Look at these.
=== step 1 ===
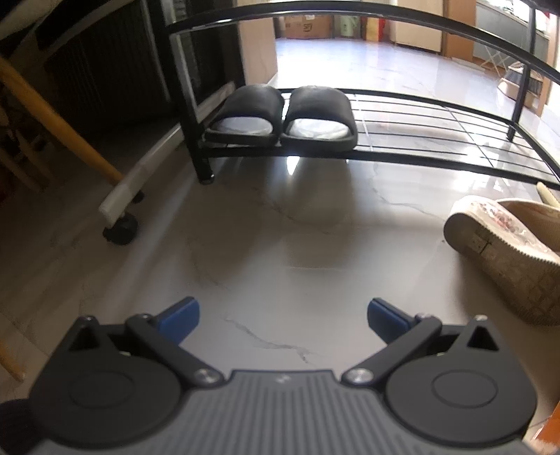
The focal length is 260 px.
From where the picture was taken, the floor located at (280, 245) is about 309 mm away.
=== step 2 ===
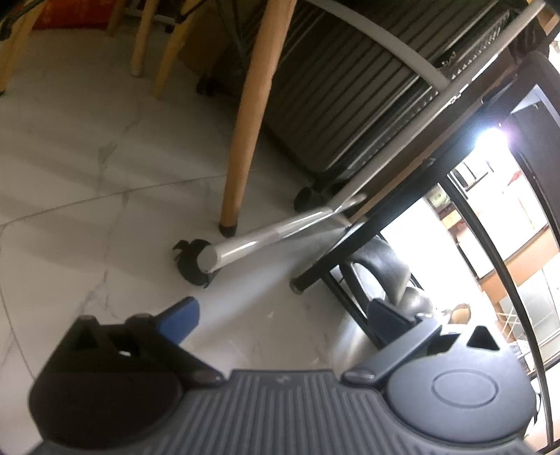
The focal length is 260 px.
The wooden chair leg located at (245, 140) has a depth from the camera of 277 mm.
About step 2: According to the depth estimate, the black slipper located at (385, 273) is 356 mm from the camera.
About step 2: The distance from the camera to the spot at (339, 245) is 329 mm.
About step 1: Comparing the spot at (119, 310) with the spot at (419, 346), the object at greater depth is the spot at (119, 310).
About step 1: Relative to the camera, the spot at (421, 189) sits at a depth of 355 mm.
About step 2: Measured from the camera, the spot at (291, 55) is 429 mm away.
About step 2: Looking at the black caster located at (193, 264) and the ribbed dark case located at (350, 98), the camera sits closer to the black caster.
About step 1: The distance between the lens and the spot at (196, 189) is 396 mm.
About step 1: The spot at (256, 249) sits 309 mm from the camera.
